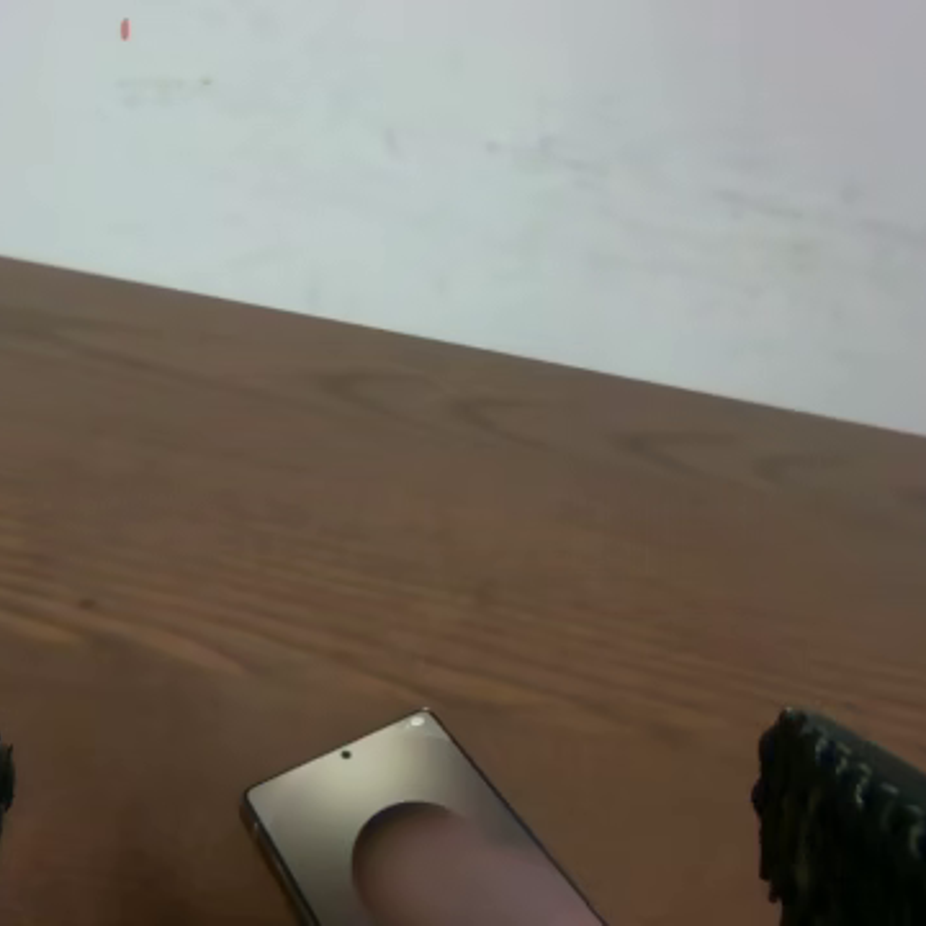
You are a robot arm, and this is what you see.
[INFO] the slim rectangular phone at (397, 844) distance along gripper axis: 11 cm
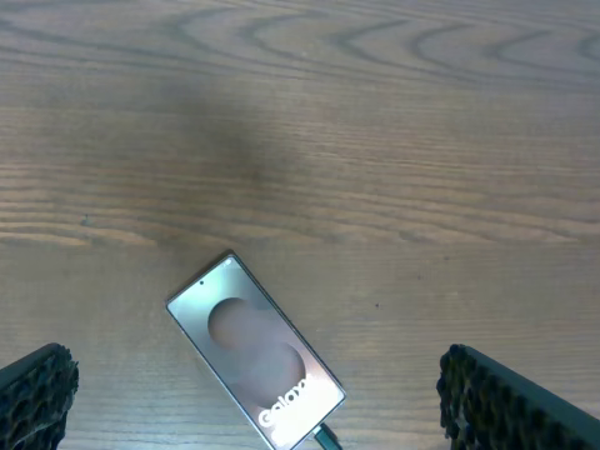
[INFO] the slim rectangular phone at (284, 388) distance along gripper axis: 18 cm
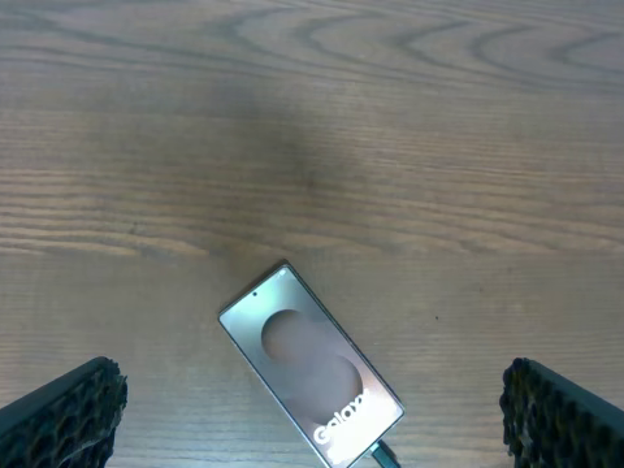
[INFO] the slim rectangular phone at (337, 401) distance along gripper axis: 18 cm
